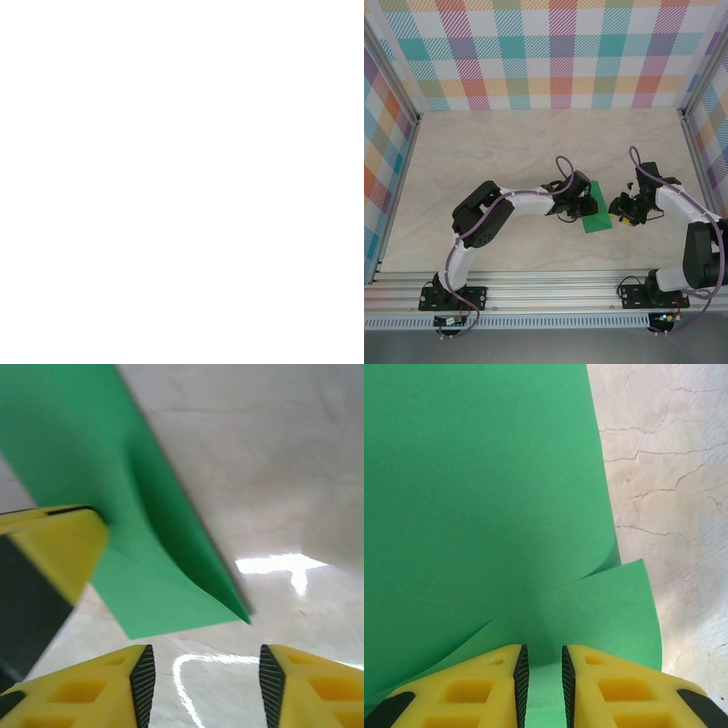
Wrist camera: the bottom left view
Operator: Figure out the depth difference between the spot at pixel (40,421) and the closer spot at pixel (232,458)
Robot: About 38 millimetres
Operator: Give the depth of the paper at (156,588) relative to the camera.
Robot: About 158 millimetres
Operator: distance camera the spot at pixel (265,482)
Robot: About 104 millimetres
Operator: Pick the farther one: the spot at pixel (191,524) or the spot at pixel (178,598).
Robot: The spot at pixel (178,598)
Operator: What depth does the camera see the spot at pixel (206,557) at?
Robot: About 133 millimetres
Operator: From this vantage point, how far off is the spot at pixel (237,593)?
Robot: About 134 millimetres
